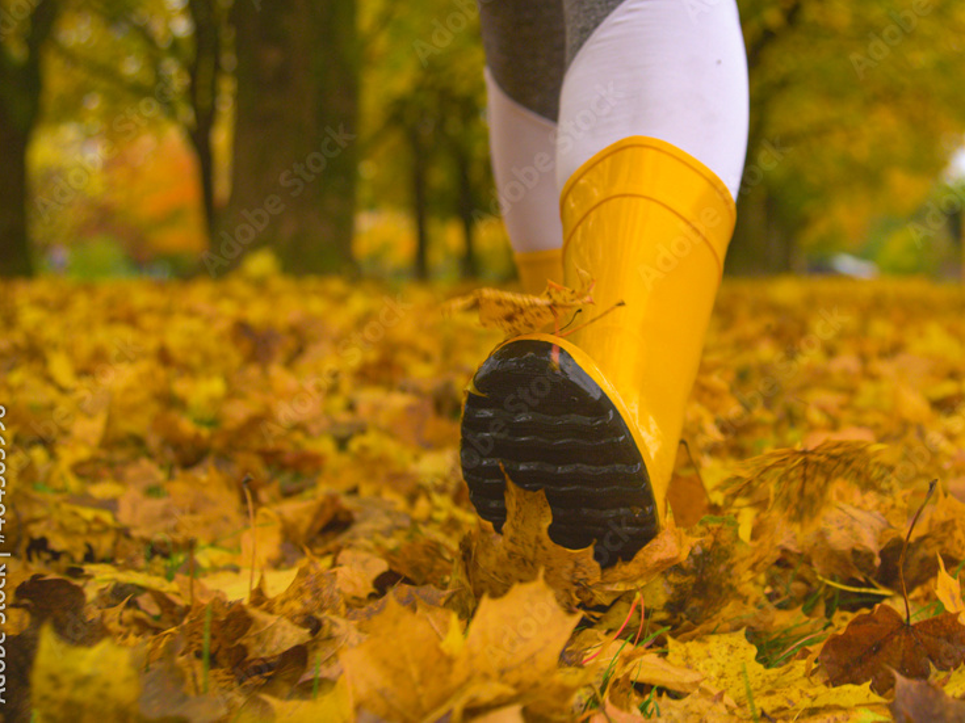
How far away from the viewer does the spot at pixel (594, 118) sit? 870 millimetres
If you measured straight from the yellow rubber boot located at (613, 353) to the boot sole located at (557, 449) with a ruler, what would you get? 94 millimetres
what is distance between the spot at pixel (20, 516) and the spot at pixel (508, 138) 556 millimetres
